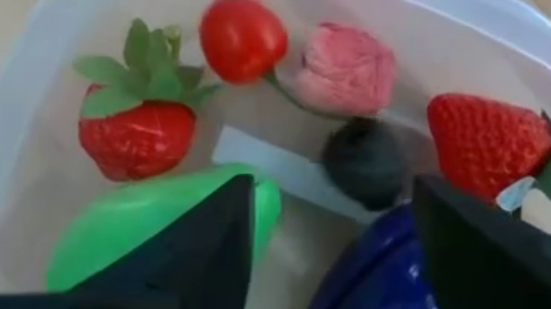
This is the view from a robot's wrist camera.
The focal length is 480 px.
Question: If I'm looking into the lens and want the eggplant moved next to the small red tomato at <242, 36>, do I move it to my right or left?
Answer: right

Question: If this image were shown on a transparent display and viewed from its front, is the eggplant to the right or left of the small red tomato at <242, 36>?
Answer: right

